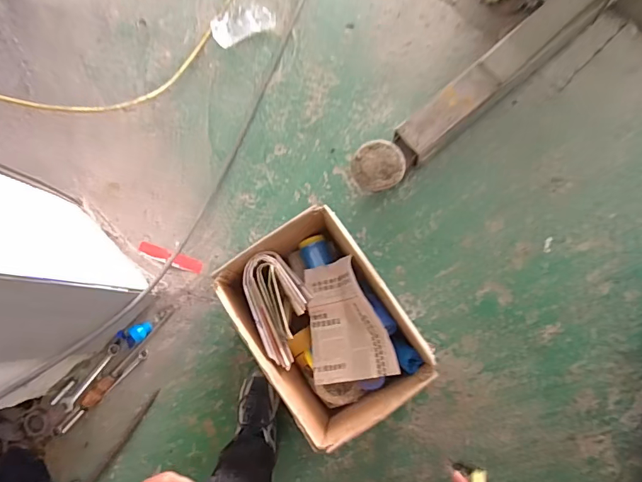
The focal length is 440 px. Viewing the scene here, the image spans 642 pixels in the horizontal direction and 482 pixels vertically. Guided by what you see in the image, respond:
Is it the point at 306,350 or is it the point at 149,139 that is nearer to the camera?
the point at 306,350

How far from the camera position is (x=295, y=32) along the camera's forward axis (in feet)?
4.35

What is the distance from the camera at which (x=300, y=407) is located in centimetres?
89.6

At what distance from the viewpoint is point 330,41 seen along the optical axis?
4.302 ft

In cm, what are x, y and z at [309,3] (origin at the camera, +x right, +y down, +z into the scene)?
(-3.3, -70.8, 134.1)

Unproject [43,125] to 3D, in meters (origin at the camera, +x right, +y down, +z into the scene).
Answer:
(-0.809, -0.337, 1.310)

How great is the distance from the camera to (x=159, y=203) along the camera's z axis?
1262 mm

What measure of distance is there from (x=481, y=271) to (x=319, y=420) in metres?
0.58

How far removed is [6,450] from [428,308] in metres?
1.20

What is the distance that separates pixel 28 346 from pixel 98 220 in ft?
1.43

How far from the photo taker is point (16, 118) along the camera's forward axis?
137.9cm

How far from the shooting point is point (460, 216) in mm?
1202

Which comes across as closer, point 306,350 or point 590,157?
point 306,350

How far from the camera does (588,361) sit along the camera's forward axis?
109.3 centimetres

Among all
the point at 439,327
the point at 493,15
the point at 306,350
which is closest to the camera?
the point at 306,350

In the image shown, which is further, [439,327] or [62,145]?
[62,145]

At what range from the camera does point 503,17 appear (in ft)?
4.22

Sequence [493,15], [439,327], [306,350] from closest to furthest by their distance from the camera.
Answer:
1. [306,350]
2. [439,327]
3. [493,15]

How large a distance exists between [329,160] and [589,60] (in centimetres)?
77.6

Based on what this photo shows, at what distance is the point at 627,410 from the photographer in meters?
1.08

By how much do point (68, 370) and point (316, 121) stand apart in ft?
3.10

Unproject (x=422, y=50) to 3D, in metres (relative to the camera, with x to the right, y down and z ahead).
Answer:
(0.295, -0.554, 1.296)

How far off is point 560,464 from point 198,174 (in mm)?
1227
